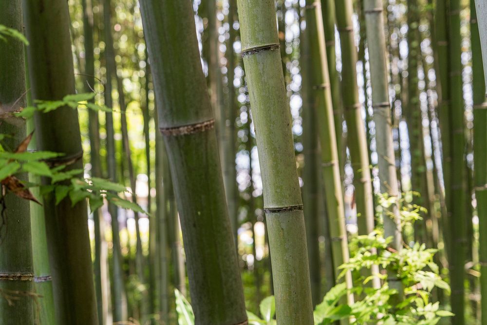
[request] gripper aperture needed for the slender bamboo stalk seen at 311,173, in m? Answer in JSON.
[reply] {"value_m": 0.08}
[request] Figure out the length of the bamboo node ring seen at 188,128. I need it in m. Answer in JSON.
[reply] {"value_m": 0.10}
[request] What is the distance between the slender bamboo stalk seen at 311,173 and the bamboo node ring seen at 188,128, measured point to point, in m? Answer in JSON.
[reply] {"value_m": 2.37}
[request] What's the distance to the bamboo node ring seen at 188,128 from the camera position, in m? Answer in JSON.
[reply] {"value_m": 1.39}
[request] Depth of the slender bamboo stalk seen at 311,173 from the viewer, in m? Answer in JSON.
[reply] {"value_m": 3.71}
